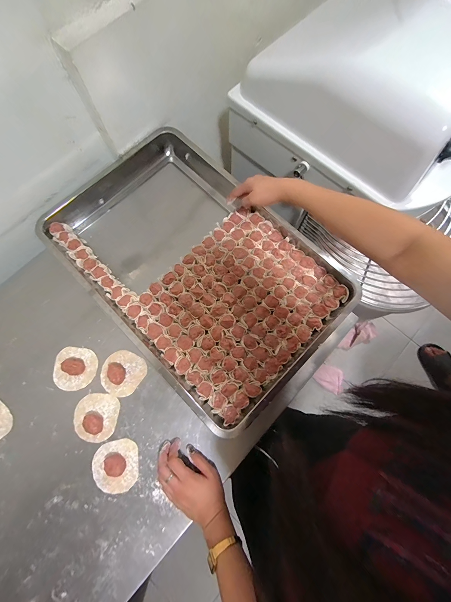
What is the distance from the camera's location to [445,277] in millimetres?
255

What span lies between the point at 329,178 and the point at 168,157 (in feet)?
1.269

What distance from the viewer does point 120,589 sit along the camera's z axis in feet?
1.375

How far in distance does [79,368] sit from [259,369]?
0.347 metres

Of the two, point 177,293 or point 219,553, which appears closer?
point 219,553

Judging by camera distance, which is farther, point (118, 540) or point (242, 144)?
point (242, 144)

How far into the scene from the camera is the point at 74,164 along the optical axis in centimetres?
53.6

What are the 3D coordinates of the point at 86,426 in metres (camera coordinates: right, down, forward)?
(-0.251, 0.228, 0.458)

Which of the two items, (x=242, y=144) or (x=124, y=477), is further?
(x=242, y=144)

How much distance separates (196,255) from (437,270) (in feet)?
1.289

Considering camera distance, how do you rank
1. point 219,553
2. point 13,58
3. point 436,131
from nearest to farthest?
point 219,553 < point 13,58 < point 436,131

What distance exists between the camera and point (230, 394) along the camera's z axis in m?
0.460

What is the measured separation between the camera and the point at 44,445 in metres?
0.462

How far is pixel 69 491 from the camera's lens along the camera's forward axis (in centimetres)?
45.0

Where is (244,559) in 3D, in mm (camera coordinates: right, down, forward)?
(28, 371, 364)

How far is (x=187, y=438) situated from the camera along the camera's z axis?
1.553ft

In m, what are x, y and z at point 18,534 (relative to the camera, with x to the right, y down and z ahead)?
(-0.354, 0.399, 0.432)

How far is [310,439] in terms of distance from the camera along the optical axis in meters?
0.858

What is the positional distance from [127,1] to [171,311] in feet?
1.674

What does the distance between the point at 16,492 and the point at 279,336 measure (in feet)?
1.799

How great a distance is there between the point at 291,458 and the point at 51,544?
2.148 feet

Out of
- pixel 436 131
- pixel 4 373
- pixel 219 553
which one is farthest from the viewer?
pixel 436 131

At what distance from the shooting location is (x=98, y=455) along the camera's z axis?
1.514 ft
